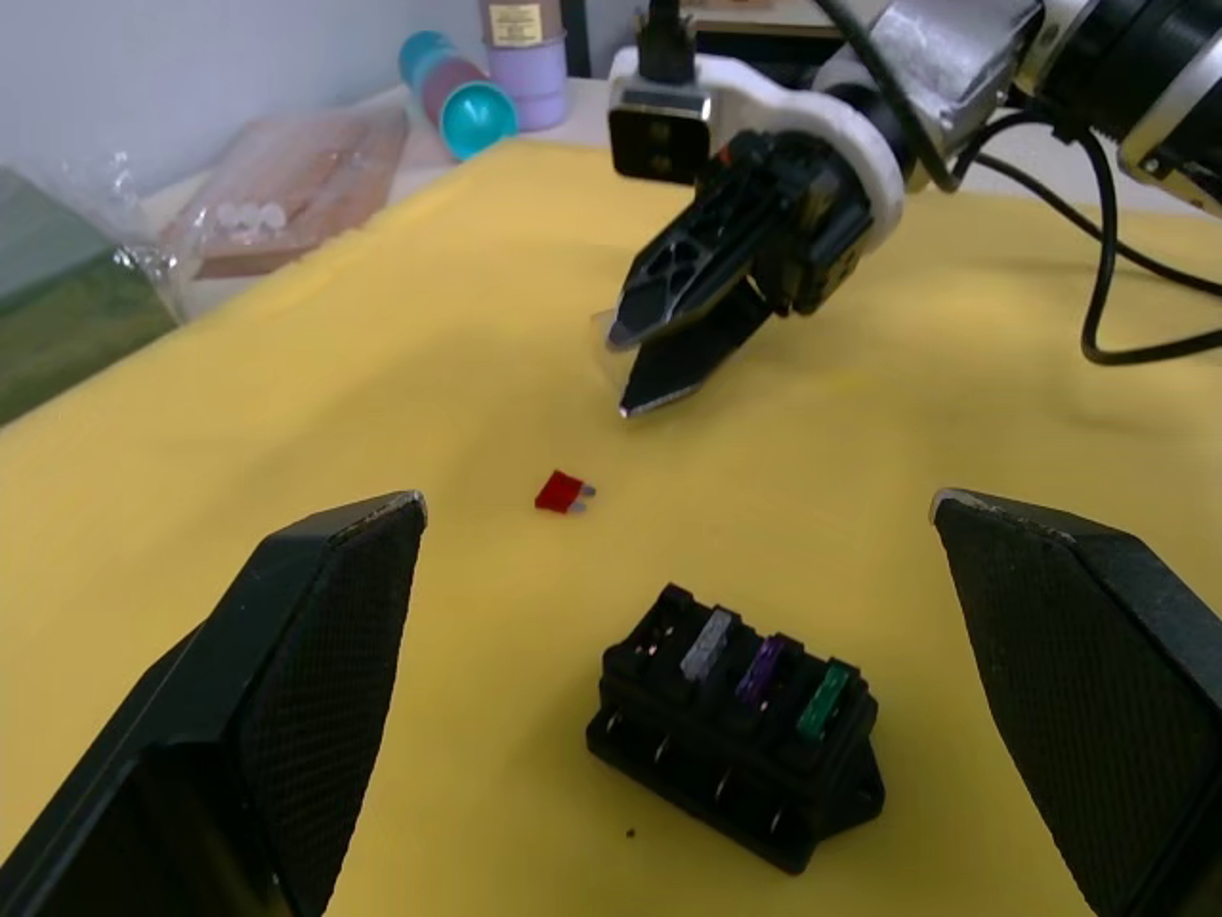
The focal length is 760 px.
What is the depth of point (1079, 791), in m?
0.07
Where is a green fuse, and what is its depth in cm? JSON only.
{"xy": [816, 715], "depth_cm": 17.4}
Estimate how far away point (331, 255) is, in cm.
47.0
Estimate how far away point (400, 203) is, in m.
0.53
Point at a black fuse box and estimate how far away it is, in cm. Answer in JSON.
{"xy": [739, 726], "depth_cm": 17.8}
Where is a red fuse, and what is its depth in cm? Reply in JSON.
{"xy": [562, 491], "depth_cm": 28.3}
